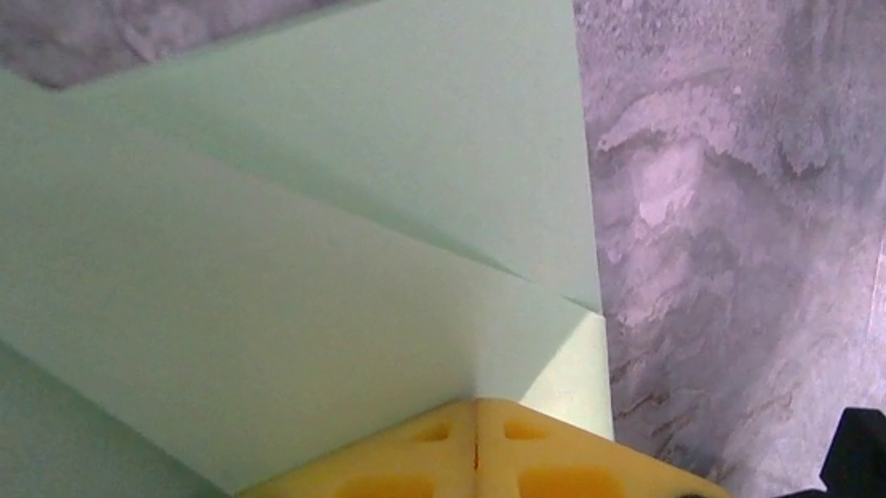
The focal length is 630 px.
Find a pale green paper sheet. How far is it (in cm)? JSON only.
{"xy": [250, 324], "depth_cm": 6.8}
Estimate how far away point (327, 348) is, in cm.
7.4
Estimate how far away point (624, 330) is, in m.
0.123
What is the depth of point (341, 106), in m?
0.070
